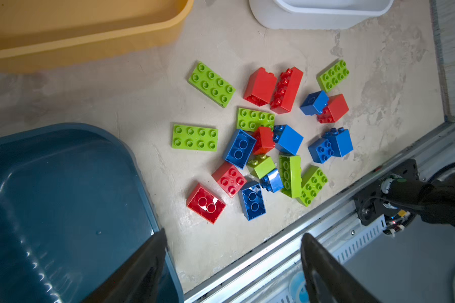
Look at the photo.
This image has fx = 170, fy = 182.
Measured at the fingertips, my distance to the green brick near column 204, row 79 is 208 mm.
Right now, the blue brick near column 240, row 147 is 165 mm from the gripper tips.
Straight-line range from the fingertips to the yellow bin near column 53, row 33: 289 mm.
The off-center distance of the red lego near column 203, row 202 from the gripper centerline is 46 mm left.
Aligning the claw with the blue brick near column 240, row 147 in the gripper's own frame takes 7 mm right and 27 mm down.
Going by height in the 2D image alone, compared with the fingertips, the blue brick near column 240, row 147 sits higher.
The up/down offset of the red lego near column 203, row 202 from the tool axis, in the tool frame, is 88 mm down.
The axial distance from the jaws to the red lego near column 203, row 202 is 121 mm.
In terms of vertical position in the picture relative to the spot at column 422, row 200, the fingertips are further down.
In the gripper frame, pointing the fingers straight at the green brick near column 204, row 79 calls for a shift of 43 mm left and 60 mm up.
